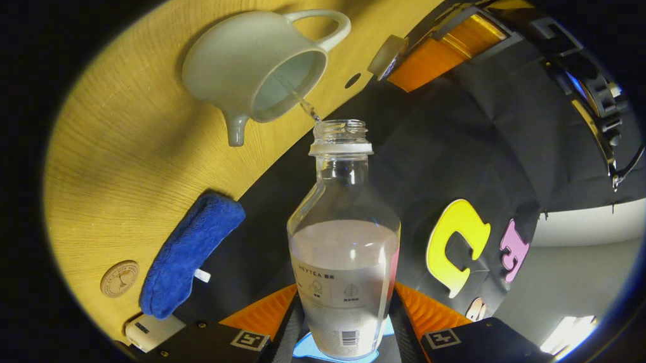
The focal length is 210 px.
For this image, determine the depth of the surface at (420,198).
57.2 centimetres
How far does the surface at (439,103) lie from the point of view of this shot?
50.2 centimetres
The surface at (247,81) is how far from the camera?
8.9 centimetres
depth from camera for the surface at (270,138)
38.8 centimetres
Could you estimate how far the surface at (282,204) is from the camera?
45.6 centimetres
